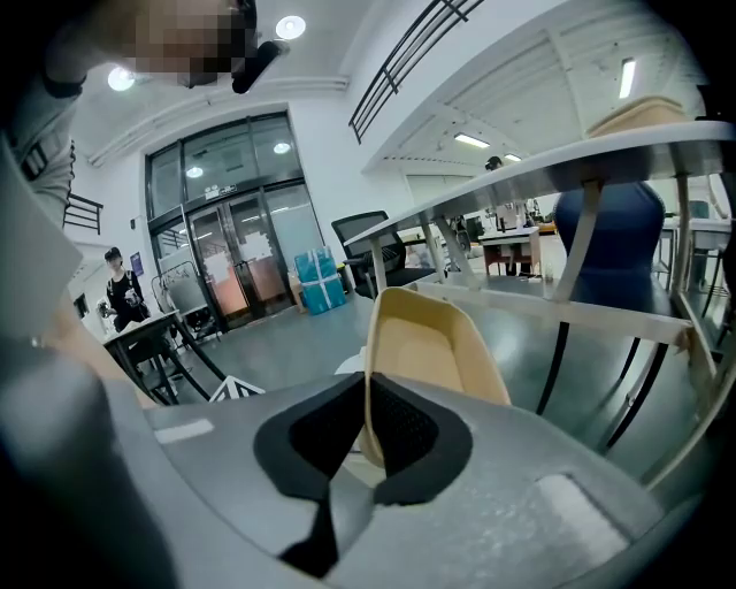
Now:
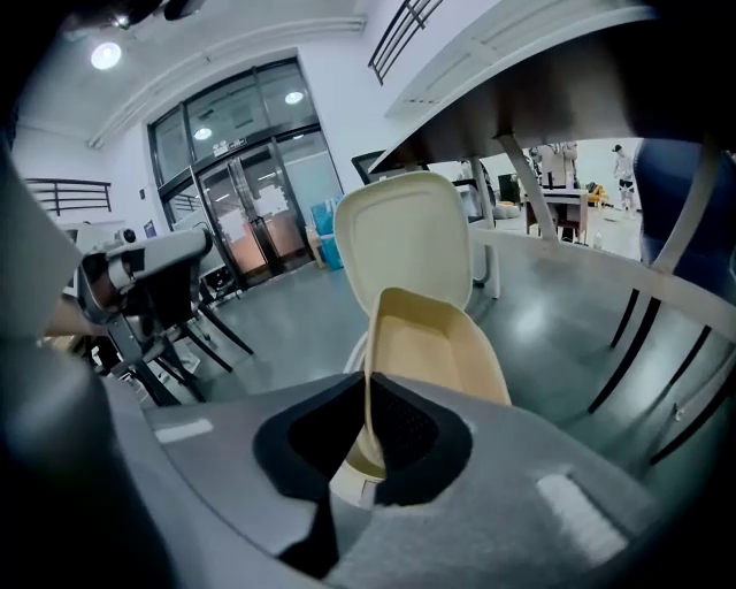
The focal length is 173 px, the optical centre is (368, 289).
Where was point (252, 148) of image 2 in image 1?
[241, 196]
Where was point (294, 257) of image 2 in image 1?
[275, 301]
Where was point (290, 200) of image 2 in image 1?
[274, 247]
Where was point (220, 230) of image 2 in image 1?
[205, 271]
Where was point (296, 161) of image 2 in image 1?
[281, 210]
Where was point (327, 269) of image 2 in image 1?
[307, 314]
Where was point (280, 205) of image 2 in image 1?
[264, 251]
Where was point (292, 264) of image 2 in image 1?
[272, 308]
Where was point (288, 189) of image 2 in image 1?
[272, 235]
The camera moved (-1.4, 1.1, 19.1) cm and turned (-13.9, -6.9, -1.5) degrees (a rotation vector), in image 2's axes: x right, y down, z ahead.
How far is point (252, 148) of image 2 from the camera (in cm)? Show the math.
Same point in image 1: (241, 196)
Lens distortion: too large to triangulate
Depth by eye ≈ 225.0 cm
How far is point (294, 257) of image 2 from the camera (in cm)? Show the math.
Same point in image 1: (275, 301)
Lens distortion: small
With the camera's turn undone = (275, 301) rotated by (13.9, 6.9, 1.5) degrees = (300, 257)
Shift in x = 300 − 294 = 6 px, too small to triangulate
Depth by eye ≈ 320.4 cm
